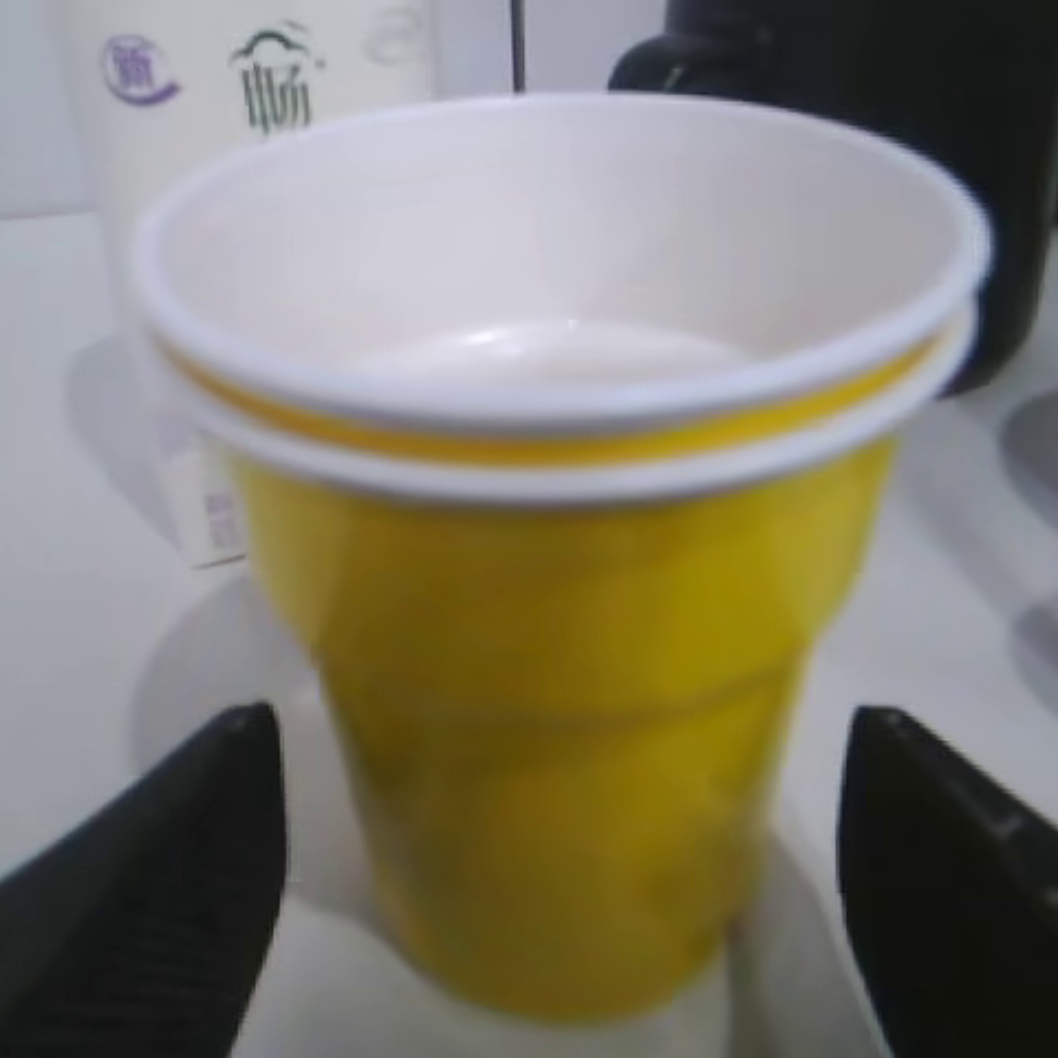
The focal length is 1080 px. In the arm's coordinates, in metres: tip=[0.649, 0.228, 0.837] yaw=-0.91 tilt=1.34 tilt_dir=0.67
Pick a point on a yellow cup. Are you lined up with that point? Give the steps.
Yellow cup: pixel (565, 576)
Going straight down, the gripper lands at: (559, 921)
Offset right in the picture ≈ 0.001 m
Offset up in the picture ≈ -0.020 m, ignoring height (the point only appears above the landing spot because of the viewpoint)
Picture right, in the arm's axes = (cos(yaw), sin(yaw)) = (cos(-0.91), sin(-0.91)) = (0.614, -0.790)
Picture up, in the arm's axes = (-sin(yaw), cos(yaw)) = (0.790, 0.614)
Move = offset right · picture right + offset up · picture up = 0.001 · (0.614, -0.790) + (-0.020) · (0.790, 0.614) = (-0.015, -0.013) m
Target = tip + move = (0.649, 0.228) + (-0.015, -0.013) = (0.634, 0.215) m
Distance to move = √((-0.015)² + (-0.013)²) = 0.01985 m
Lined up (within 0.02 m)? 0.01985 < 0.02, so yes
